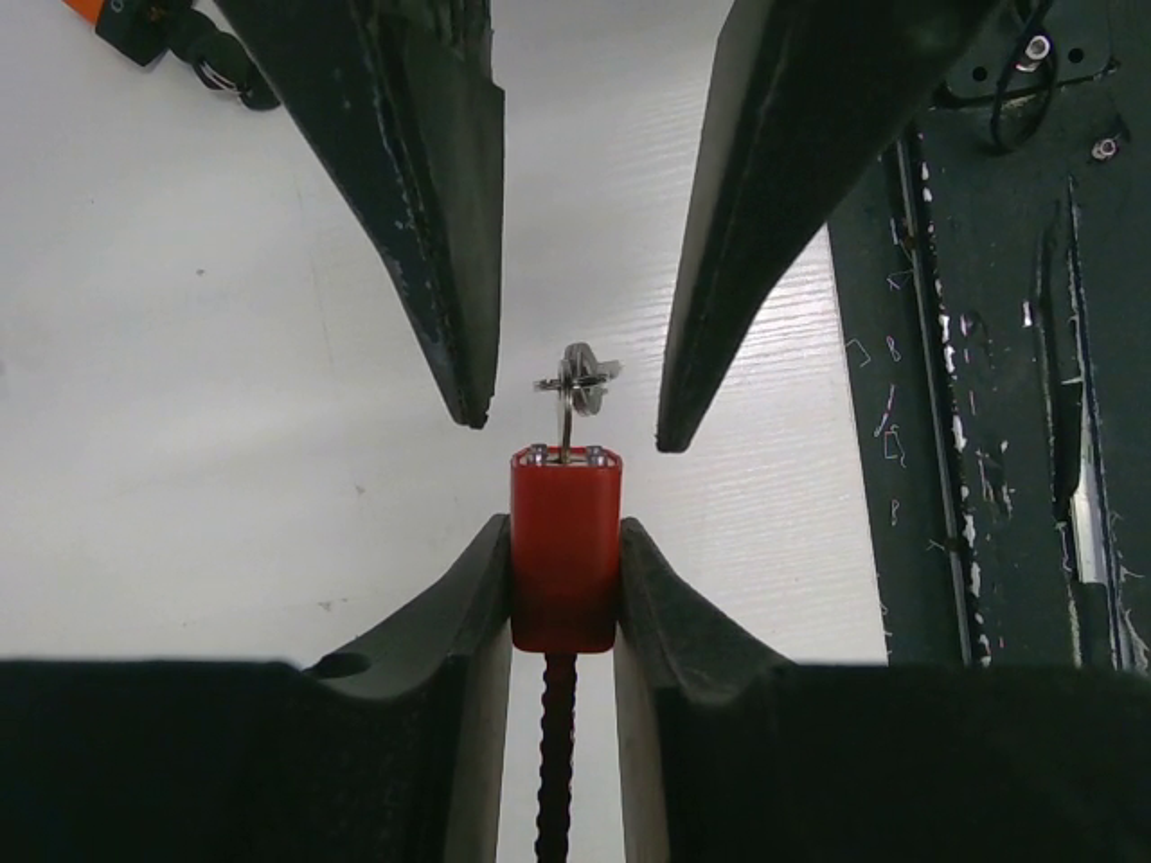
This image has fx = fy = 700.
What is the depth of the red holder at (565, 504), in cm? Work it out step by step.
Physical span ≈ 3.1 cm
Edges: (566, 464), (566, 653)
Span in the image = 653 − 464 = 189 px
Depth = focal length × physical span / span in the image = 700 × 3.1 / 189 = 11.5 cm
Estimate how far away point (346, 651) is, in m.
0.079
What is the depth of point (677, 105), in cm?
31.5
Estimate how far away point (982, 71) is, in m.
0.300
